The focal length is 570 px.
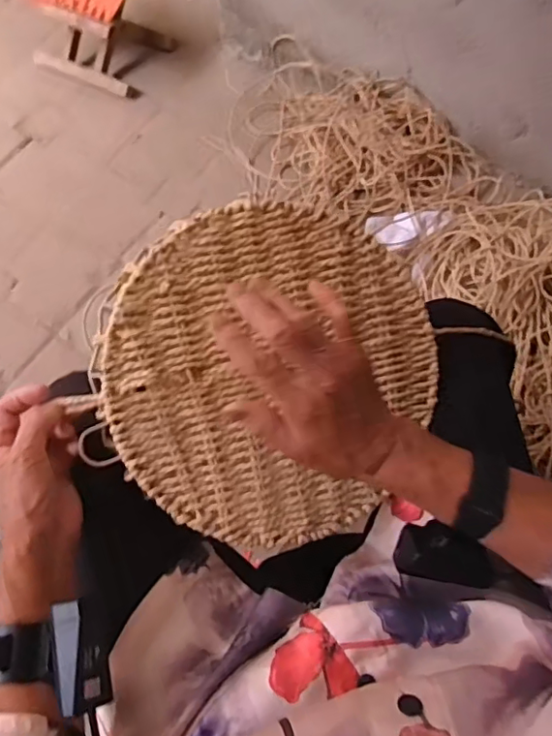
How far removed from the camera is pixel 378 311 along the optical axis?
49.7 cm

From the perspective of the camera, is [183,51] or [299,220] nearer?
[299,220]

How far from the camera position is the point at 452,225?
1210 mm

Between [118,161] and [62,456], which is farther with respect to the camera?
[118,161]

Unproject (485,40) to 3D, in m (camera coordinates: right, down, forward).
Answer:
(0.413, -0.645, 1.116)

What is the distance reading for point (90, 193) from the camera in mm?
1327

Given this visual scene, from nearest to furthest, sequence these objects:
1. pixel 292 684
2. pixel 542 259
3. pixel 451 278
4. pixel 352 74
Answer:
pixel 292 684 → pixel 542 259 → pixel 451 278 → pixel 352 74

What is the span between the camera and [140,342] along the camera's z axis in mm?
455

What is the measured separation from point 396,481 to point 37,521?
26.3 centimetres

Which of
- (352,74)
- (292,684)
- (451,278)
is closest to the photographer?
(292,684)

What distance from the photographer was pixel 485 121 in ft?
4.107

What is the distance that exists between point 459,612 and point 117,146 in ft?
4.337

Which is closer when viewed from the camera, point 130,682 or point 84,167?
point 130,682

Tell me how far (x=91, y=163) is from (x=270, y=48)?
20.41 inches

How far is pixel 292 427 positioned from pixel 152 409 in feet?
0.440

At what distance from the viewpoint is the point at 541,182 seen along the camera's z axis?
1274mm

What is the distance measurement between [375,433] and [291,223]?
0.194m

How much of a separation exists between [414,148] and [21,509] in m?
1.162

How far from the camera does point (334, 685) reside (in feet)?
1.118

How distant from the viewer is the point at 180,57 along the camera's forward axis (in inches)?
57.94

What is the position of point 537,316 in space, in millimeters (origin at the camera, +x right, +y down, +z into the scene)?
(480, -95, 1040)

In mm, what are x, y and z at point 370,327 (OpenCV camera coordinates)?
(82, -35, 495)

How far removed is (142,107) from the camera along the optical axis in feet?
4.637
